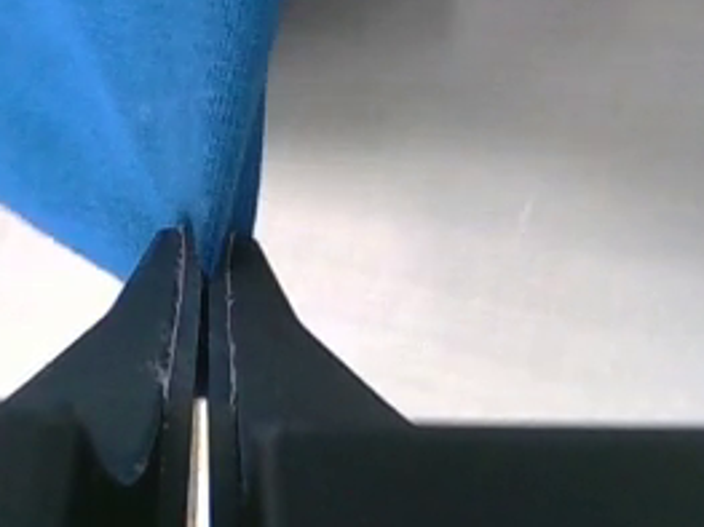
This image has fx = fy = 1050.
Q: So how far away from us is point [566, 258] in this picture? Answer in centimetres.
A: The camera is 17 cm from point [566, 258].
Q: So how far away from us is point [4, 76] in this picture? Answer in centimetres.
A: The camera is 19 cm from point [4, 76].
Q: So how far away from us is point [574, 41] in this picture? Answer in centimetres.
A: The camera is 15 cm from point [574, 41].
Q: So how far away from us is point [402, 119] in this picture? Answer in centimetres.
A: The camera is 17 cm from point [402, 119].
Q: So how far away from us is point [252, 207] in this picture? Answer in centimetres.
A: The camera is 15 cm from point [252, 207].
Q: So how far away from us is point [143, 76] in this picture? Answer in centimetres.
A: The camera is 18 cm from point [143, 76].
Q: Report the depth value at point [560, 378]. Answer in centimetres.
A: About 18 cm from the camera.
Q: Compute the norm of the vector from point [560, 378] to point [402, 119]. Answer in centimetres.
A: 5 cm or so.
